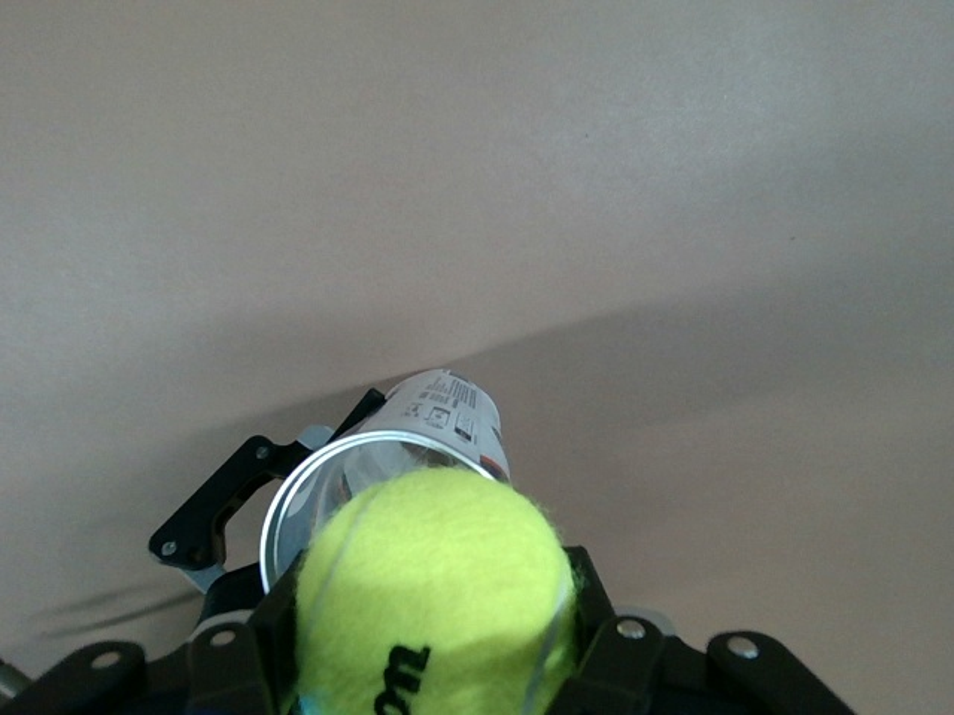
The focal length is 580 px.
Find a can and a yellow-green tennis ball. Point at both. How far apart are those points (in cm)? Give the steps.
Can: pixel (438, 420), depth ≈ 21.7 cm
Yellow-green tennis ball: pixel (438, 604), depth ≈ 12.3 cm
Gap in the image plane ≈ 3.0 cm
Depth gap = 21.7 − 12.3 = 9.4 cm
Distance = √(gap in the image plane² + depth gap²) = √(3.0² + 9.4²) = 9.9 cm
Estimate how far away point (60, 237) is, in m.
0.337
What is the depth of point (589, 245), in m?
0.354
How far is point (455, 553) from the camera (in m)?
0.128
